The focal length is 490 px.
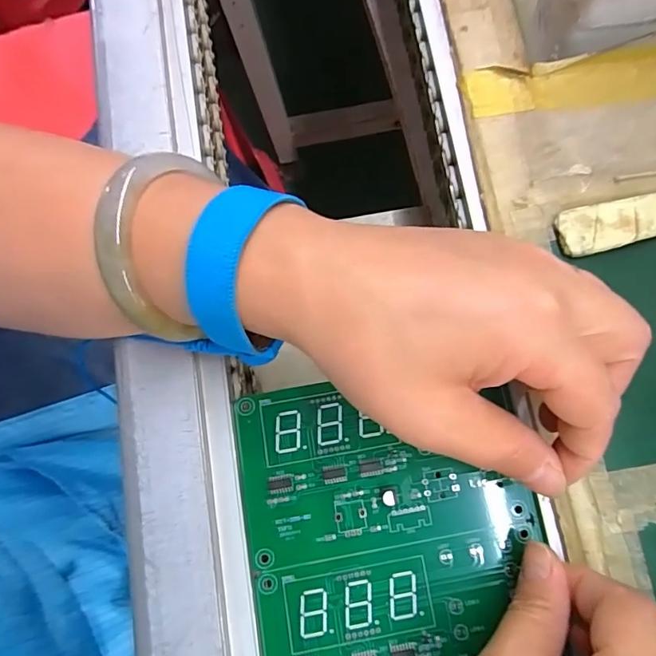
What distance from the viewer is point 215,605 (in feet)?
0.639

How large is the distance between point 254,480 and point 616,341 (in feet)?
0.510

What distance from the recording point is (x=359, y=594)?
0.649ft

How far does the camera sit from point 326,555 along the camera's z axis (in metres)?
0.204

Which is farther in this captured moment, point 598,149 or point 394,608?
point 598,149

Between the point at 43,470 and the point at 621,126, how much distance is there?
0.398 meters

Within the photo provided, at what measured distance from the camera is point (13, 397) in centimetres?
39.5

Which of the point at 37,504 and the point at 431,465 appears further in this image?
the point at 37,504

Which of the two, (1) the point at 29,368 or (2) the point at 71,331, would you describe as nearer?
(2) the point at 71,331

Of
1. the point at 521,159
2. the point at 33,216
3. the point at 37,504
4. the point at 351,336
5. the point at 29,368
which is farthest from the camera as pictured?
the point at 29,368

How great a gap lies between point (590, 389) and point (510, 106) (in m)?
0.161

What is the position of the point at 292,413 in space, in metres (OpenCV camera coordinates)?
(-0.015, 0.039, 0.222)

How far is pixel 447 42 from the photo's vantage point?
256mm

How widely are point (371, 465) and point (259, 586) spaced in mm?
68

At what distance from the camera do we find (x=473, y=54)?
0.248 m

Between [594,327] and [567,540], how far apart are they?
3.76 inches

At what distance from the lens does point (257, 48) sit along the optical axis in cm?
76.8

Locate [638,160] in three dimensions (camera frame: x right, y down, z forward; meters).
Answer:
(0.151, -0.081, 0.227)

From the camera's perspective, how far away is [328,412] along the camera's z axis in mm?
220

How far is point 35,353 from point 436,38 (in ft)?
1.159

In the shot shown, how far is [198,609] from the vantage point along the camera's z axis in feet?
0.636

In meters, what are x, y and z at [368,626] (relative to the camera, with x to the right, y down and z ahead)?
(0.017, 0.123, 0.194)

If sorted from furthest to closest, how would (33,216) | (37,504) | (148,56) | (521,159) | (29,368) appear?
(29,368), (37,504), (148,56), (521,159), (33,216)
